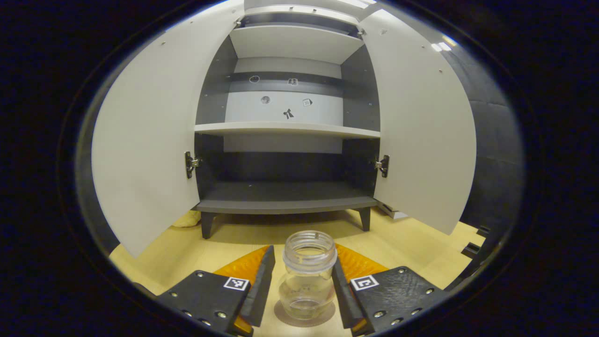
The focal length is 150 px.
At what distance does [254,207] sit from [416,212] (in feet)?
1.156

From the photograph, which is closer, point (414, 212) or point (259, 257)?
point (259, 257)

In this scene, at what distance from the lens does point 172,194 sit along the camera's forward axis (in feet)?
0.648

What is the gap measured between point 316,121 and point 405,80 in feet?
1.348

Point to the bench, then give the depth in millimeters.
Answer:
[412,239], 335 millimeters

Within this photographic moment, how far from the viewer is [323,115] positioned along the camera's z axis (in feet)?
1.932

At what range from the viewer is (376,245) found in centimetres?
33.7

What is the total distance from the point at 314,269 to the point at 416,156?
0.293 meters

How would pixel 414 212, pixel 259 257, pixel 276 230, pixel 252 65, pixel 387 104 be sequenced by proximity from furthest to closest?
pixel 252 65, pixel 276 230, pixel 387 104, pixel 414 212, pixel 259 257

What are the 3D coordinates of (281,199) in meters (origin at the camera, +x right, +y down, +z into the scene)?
(-0.048, 0.084, 0.379)

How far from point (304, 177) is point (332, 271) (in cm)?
50.6

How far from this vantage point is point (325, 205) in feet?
1.139

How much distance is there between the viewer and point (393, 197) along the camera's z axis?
0.986 ft

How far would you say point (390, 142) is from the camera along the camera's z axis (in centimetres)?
31.6

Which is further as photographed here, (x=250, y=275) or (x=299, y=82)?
(x=299, y=82)

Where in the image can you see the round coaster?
[327, 318]

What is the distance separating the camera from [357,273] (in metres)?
0.081

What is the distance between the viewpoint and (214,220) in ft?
1.395

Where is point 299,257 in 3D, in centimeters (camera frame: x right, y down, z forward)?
(0.0, 7.5, 9.7)

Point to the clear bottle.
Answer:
[309, 276]
